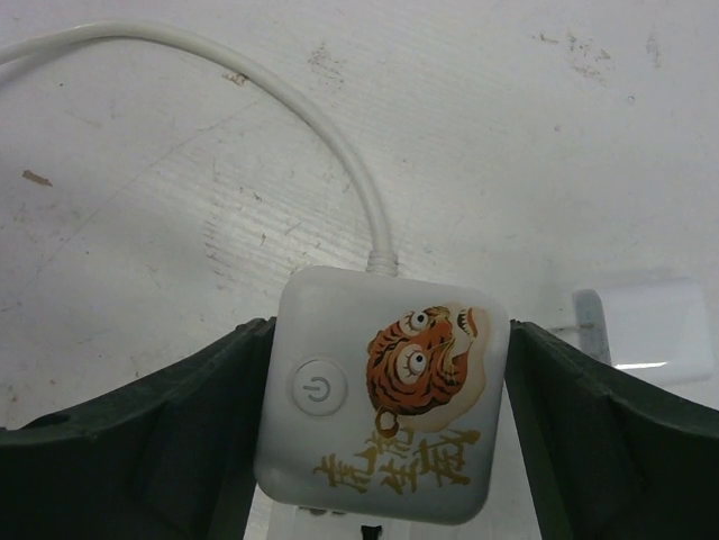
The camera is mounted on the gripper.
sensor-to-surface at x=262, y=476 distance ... 4 inches
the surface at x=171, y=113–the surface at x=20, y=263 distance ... 3 inches
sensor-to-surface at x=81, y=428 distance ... 3 inches
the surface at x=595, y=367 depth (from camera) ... 4 inches
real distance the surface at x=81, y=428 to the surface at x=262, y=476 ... 2 inches
